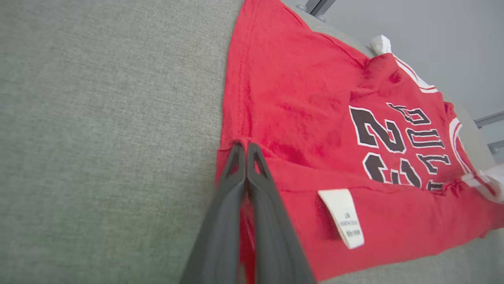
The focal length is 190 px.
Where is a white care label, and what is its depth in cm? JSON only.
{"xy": [336, 197], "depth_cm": 12.0}
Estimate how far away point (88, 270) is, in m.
0.08
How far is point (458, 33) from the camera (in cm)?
54.0
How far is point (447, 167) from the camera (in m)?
0.23
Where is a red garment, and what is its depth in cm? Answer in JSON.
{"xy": [343, 120], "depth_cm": 18.0}
